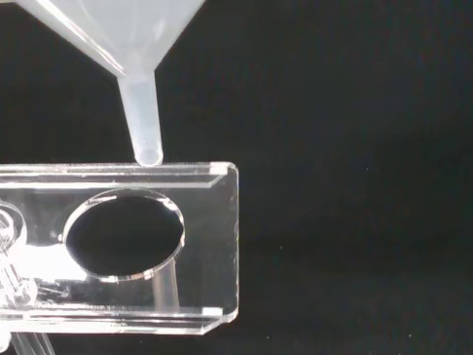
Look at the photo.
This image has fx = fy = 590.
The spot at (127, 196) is 18.7 cm above the table.
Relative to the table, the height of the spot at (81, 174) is 19.1 cm.
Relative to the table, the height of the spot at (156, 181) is 18.8 cm.
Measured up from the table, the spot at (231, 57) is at 0.0 cm.
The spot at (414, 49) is 0.0 cm above the table.
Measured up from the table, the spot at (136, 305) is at 18.6 cm.
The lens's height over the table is 34.8 cm.
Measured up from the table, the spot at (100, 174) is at 19.1 cm.
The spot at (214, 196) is 18.7 cm above the table.
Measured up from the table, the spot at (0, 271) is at 18.6 cm.
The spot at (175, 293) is 18.7 cm above the table.
